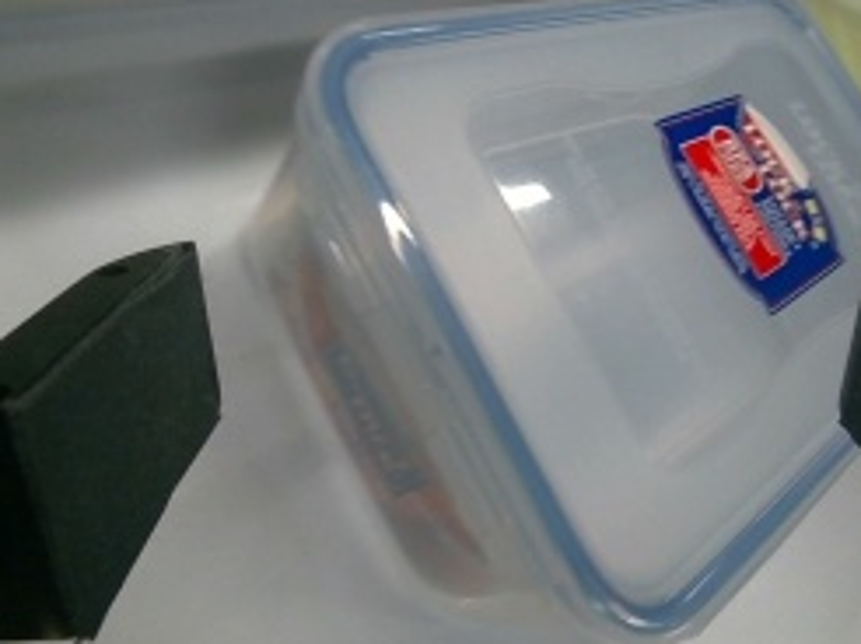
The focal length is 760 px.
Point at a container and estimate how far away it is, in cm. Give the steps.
Location: (596, 190)
Opposite edges: (449, 16), (769, 550)
Size in the image = √((769 − 449)² + (550 − 16)²) = 623 px
Physical size ≈ 12.0 cm
Depth = focal length × physical size ÷ size in the image = 760 × 12.0 ÷ 623 = 14.6 cm
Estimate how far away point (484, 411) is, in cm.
12.0
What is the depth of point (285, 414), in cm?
17.4
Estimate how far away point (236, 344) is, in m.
0.175
